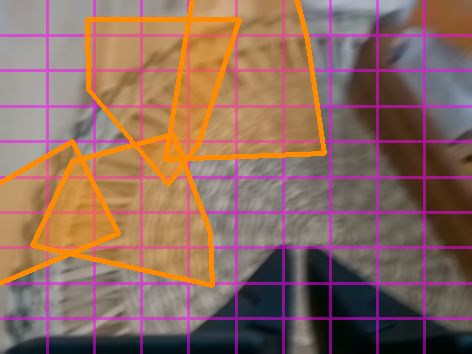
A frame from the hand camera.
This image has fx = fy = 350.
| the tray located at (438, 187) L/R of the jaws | Right. |
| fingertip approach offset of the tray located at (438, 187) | 8.9 centimeters. |
